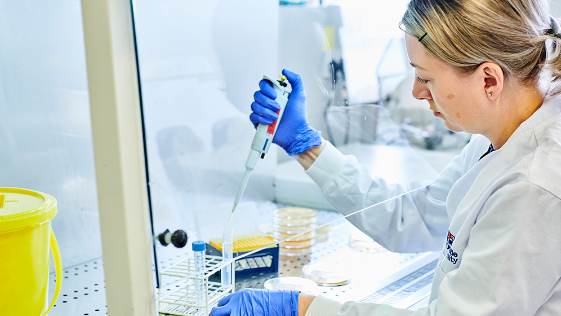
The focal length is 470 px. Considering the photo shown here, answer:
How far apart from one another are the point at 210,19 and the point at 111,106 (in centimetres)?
81

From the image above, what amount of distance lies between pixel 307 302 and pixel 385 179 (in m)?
0.57

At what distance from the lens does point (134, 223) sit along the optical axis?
75 cm

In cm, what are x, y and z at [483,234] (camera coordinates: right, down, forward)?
(39, 15, 90)

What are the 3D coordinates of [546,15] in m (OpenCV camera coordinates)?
(0.56, -0.30, 1.00)

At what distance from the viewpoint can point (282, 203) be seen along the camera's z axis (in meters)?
1.58

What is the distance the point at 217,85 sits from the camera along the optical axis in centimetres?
154

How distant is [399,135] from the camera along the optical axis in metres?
1.60

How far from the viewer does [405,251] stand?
4.97 ft

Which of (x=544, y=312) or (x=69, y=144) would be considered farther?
(x=69, y=144)

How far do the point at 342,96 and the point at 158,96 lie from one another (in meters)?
0.57

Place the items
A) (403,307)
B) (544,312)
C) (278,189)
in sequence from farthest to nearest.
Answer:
(278,189) → (403,307) → (544,312)

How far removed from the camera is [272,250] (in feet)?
4.53

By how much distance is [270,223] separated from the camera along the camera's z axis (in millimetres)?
1398

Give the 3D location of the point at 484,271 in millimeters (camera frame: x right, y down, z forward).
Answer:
(373, 208, 866)

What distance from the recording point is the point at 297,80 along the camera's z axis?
1309 mm

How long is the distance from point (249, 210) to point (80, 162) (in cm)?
55

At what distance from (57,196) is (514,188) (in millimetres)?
1196

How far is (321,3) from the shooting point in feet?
4.33

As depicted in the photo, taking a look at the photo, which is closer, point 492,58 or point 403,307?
point 492,58

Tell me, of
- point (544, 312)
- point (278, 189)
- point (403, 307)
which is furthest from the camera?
point (278, 189)

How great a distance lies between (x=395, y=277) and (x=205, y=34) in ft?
3.18

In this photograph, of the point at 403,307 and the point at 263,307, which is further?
the point at 403,307
